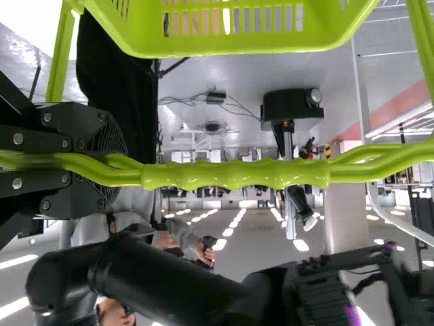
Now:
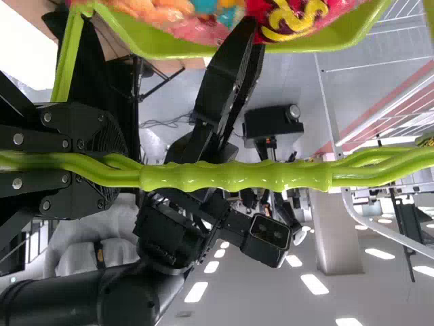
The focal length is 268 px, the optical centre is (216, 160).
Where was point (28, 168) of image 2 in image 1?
on the gripper
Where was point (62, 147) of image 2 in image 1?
on the gripper
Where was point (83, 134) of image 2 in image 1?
on the gripper
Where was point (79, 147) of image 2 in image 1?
on the gripper
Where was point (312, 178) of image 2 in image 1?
moved
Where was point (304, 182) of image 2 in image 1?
moved
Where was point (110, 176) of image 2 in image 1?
moved
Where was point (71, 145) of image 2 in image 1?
on the gripper
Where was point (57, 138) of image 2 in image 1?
on the gripper
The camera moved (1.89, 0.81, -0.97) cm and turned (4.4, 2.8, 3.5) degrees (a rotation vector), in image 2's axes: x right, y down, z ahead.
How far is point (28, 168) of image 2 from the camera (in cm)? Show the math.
In image 1: it moves with the camera, so can't triangulate
Depth by eye ~ 12.4 cm
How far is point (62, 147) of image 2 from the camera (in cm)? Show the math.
In image 1: it moves with the camera, so can't triangulate
Depth by eye ~ 13.8 cm
